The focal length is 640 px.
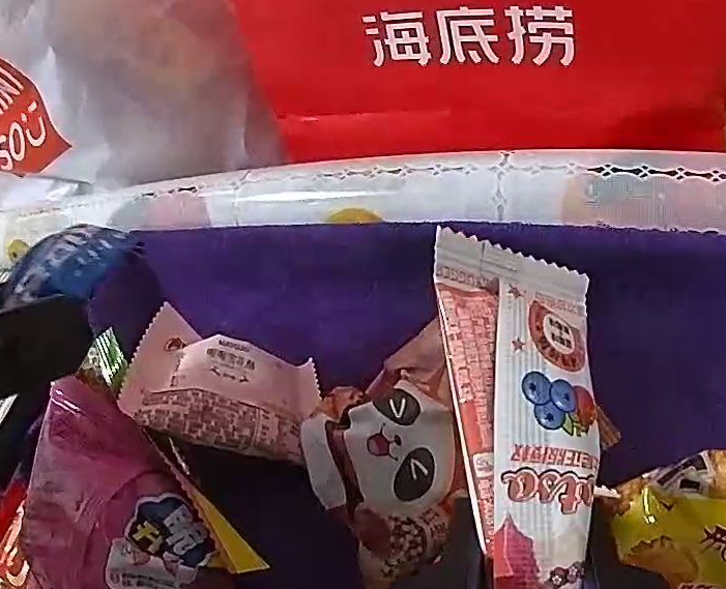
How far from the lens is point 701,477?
122 millimetres

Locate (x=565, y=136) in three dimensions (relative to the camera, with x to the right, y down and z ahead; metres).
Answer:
(0.086, -0.071, 0.264)

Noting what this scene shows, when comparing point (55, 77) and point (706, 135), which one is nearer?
point (706, 135)

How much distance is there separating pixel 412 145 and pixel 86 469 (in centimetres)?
20.8

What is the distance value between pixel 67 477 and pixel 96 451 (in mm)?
13

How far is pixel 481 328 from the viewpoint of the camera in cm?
11.1

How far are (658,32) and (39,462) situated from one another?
27.0 centimetres

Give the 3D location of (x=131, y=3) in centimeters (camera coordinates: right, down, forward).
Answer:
(-13.4, -15.7, 30.7)

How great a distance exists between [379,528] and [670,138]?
19.7 cm

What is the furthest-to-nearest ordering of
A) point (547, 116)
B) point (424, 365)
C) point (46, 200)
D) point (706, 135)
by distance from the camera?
point (46, 200)
point (547, 116)
point (706, 135)
point (424, 365)

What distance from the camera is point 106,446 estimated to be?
0.184 meters

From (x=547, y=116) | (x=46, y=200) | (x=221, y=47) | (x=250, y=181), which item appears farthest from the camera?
(x=46, y=200)

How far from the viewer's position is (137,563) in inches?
6.04

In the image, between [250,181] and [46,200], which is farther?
[46,200]

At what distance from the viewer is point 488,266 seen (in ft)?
0.389

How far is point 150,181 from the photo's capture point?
351 mm

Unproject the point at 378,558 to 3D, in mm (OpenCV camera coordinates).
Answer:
(2, 77, 177)

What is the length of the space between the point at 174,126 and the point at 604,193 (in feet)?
0.775

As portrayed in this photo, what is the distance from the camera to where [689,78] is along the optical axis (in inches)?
8.69

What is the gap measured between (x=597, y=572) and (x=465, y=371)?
0.132 ft

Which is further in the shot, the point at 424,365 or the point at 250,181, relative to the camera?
the point at 250,181

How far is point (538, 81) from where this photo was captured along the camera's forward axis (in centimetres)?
25.4

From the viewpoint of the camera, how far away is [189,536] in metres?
0.171
